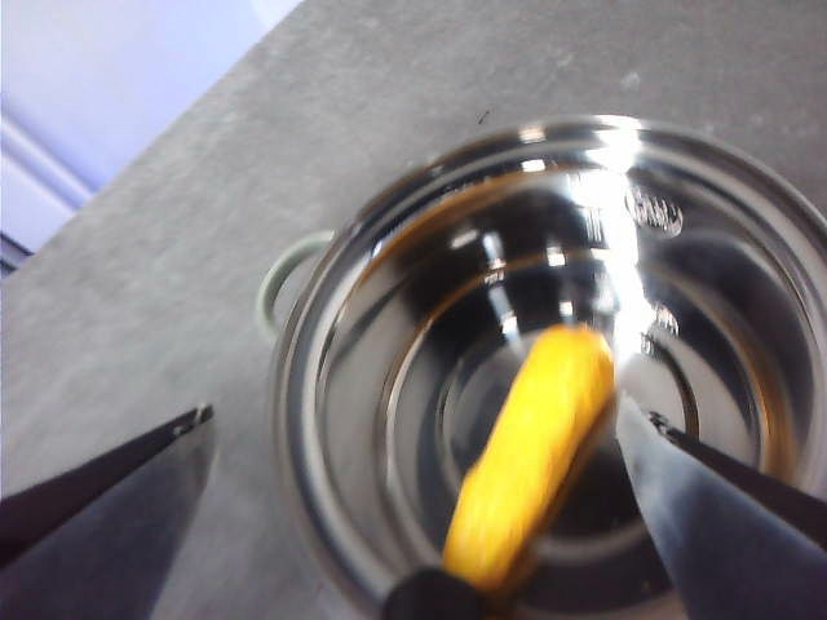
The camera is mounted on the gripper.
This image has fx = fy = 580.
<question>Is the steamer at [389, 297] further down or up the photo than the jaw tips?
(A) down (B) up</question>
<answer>(B) up</answer>
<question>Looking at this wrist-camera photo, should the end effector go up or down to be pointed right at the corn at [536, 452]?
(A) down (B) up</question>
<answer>(A) down</answer>
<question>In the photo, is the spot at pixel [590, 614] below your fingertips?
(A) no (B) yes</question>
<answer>(B) yes</answer>
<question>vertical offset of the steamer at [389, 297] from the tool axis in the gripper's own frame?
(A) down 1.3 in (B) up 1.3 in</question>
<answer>(A) down 1.3 in</answer>
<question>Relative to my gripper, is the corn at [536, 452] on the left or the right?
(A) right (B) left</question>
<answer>(A) right</answer>
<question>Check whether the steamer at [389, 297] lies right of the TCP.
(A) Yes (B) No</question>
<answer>(B) No</answer>
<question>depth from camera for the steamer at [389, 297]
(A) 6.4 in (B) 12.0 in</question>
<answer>(B) 12.0 in</answer>
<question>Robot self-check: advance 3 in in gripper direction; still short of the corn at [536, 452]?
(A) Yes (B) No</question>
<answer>(A) Yes</answer>
